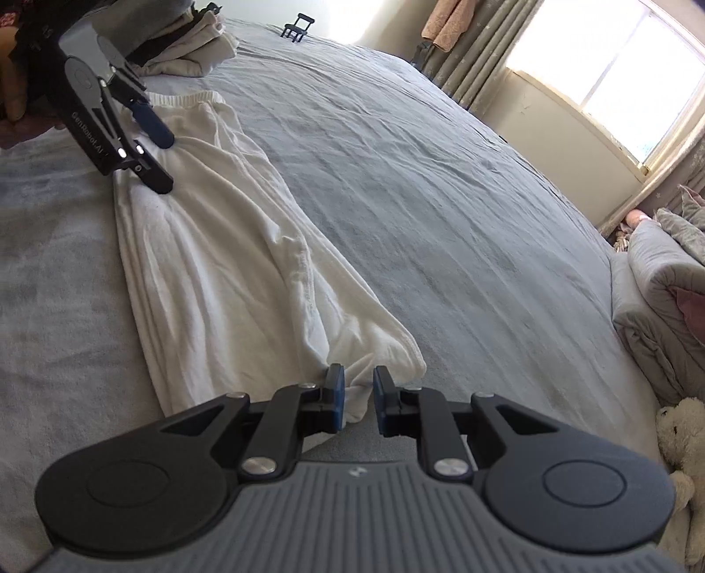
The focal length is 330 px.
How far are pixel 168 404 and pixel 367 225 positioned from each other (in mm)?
231

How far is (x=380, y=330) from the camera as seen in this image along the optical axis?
0.177 m

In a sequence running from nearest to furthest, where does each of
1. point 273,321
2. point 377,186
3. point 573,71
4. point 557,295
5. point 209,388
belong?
point 209,388 < point 273,321 < point 377,186 < point 557,295 < point 573,71

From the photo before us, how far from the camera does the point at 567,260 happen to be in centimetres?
56.7

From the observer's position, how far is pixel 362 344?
166 millimetres

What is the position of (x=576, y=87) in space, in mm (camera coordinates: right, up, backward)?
(1644, 1518, -1647)

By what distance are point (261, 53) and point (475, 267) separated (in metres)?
0.662

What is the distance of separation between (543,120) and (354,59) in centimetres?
168.1

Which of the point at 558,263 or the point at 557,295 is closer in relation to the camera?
the point at 557,295

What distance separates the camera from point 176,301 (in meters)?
0.161

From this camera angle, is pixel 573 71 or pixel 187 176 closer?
pixel 187 176

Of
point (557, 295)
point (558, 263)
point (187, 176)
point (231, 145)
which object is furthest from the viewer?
point (558, 263)

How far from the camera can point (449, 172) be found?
538 millimetres

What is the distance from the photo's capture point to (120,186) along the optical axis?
187mm

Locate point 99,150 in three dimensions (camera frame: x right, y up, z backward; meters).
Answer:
(-0.152, 0.084, -0.137)

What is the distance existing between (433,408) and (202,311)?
0.134m

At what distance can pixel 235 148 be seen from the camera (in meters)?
0.272

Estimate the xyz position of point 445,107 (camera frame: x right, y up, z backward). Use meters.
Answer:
(0.357, 0.732, -1.116)

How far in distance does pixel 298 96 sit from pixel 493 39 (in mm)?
2280

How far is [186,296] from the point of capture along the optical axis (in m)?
0.164

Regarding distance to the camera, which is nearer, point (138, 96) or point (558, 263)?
point (138, 96)

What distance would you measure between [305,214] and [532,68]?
2.652 metres

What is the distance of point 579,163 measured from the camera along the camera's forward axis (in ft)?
5.883
